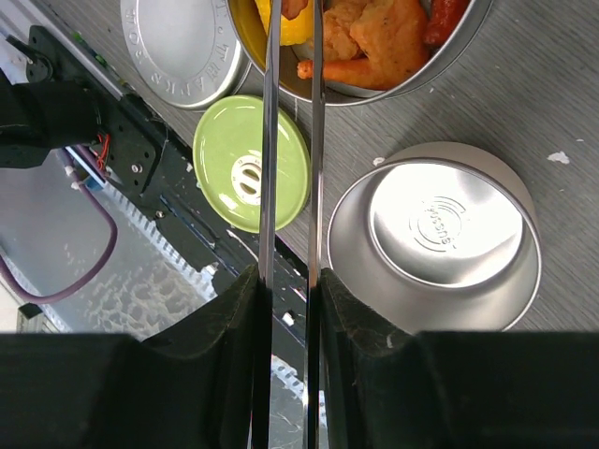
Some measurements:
> Of the point at (43,63) and the point at (347,393), which is a longer way from the camera?
point at (43,63)
> From where this photo was taken, how far away is the point at (466,236) (inches)? Number only.
9.6
> What depth does the camera see the point at (191,159) at (inches)? Number only.
14.0
> In this picture, how far from the camera is the point at (462,250) (inches)? Number only.
9.8
